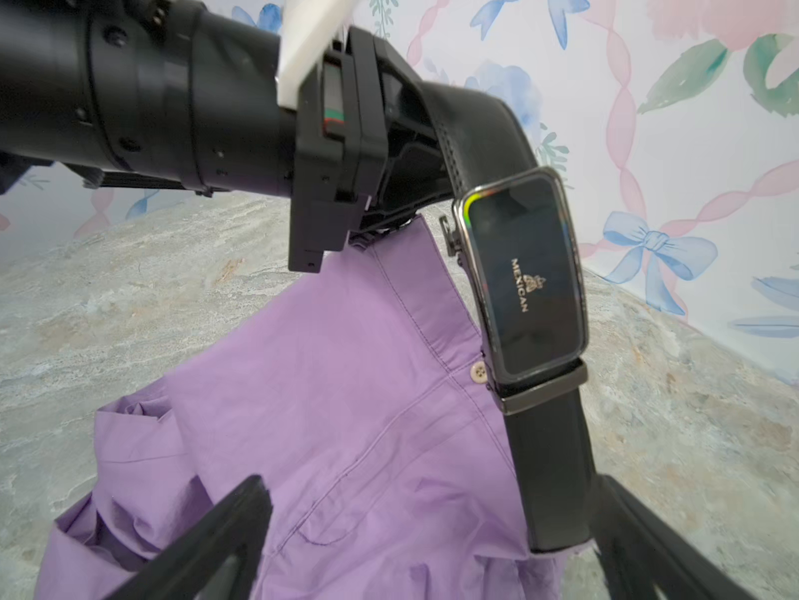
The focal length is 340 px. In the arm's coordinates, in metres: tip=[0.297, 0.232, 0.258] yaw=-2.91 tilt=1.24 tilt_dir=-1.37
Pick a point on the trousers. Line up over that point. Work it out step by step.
Trousers: at (314, 388)
Going straight down, the gripper lands at: (412, 580)
Gap right in the image ≈ -0.077 m
Gap up in the image ≈ 0.093 m
Image right, in the arm's axes = (cos(yaw), sin(yaw)) = (cos(-2.91), sin(-2.91)) = (-0.973, -0.230)
Image up, in the arm's axes = (-sin(yaw), cos(yaw)) = (0.230, -0.973)
Move = gap right × image right + gap up × image up = -0.077 × (-0.973, -0.230) + 0.093 × (0.230, -0.973) = (0.096, -0.073) m
Target = tip + move = (0.297, 0.232) + (0.096, -0.073) = (0.393, 0.159) m
Length of the move = √(0.096² + (-0.073)²) = 0.121 m
Lined up already (within 0.02 m)? 0.121 ≥ 0.02, so no
